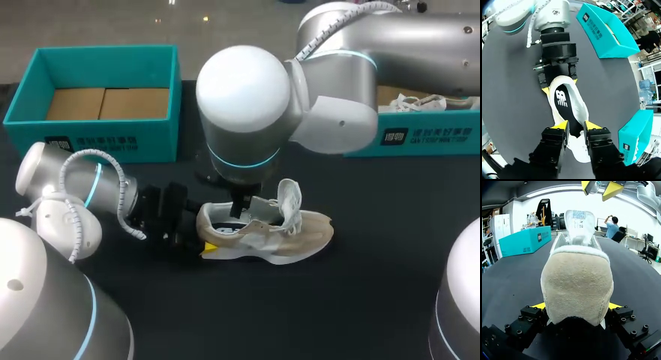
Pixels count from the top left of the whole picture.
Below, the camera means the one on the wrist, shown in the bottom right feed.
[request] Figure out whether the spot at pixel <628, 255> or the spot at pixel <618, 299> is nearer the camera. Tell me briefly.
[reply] Going with the spot at pixel <618, 299>.
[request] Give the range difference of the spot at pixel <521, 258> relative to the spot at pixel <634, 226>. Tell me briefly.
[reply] -1985 mm, approximately.
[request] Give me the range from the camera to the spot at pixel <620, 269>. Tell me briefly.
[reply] Around 236 mm.
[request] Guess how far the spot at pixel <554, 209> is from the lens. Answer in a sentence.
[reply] It's about 2228 mm away.
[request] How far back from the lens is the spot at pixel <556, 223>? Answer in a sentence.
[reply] The spot at pixel <556, 223> sits about 2312 mm away.
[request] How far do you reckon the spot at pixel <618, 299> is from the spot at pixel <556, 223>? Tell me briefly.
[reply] Close to 2810 mm.
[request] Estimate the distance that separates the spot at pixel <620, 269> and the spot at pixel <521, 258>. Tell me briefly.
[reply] 443 mm
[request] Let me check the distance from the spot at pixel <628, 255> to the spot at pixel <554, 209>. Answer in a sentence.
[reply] That's roughly 3003 mm.
